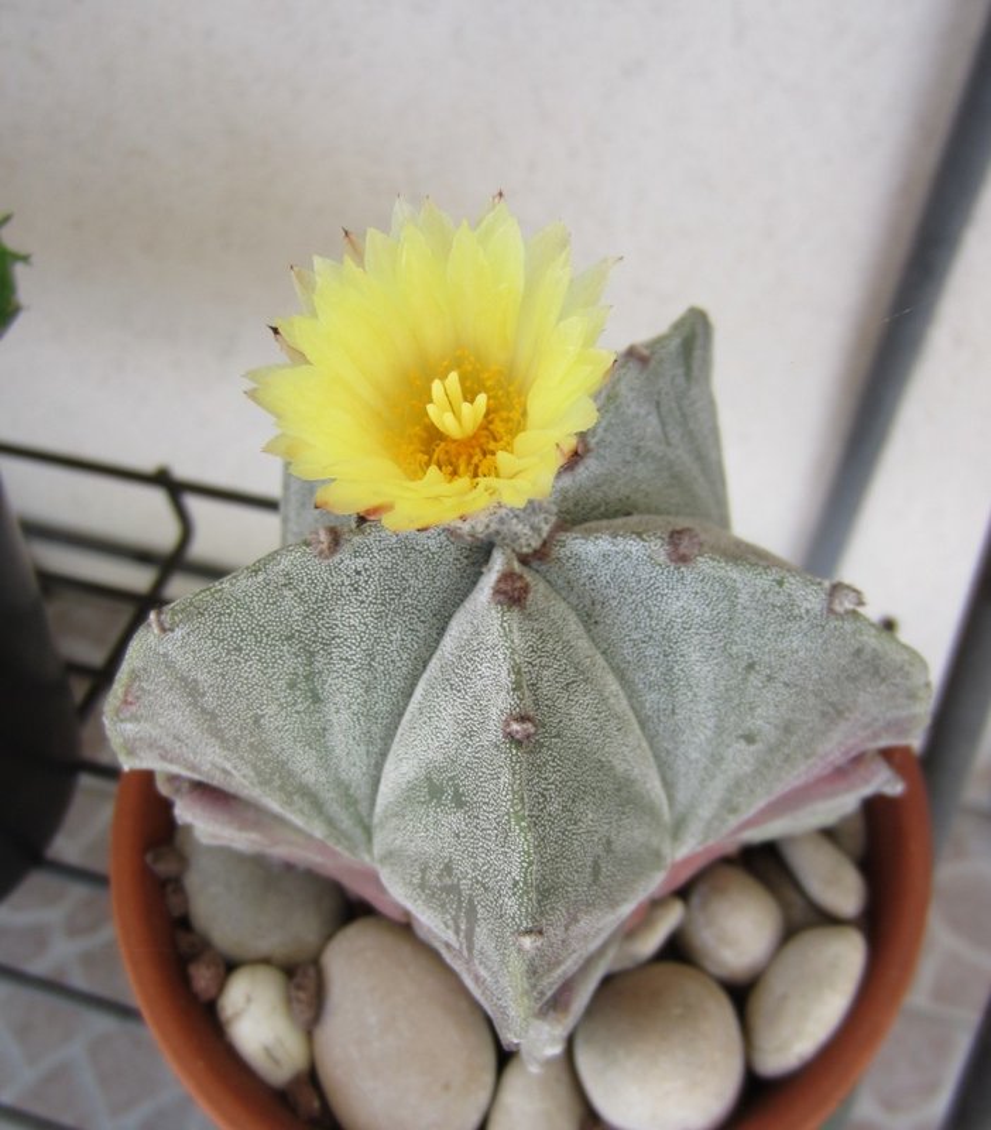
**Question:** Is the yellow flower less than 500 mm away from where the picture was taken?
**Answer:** yep

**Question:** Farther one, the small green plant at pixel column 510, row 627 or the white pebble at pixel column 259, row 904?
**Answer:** the white pebble

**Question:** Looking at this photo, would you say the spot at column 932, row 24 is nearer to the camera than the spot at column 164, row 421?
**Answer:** yep

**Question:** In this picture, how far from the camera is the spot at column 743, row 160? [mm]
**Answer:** about 294 mm

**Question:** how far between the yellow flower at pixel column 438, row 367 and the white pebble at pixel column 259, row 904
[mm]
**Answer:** about 101 mm

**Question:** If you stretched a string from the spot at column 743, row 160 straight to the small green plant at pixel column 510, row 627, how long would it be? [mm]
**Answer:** about 110 mm

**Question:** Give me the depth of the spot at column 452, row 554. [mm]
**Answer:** about 235 mm

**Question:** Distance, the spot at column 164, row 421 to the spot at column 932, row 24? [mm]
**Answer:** about 173 mm

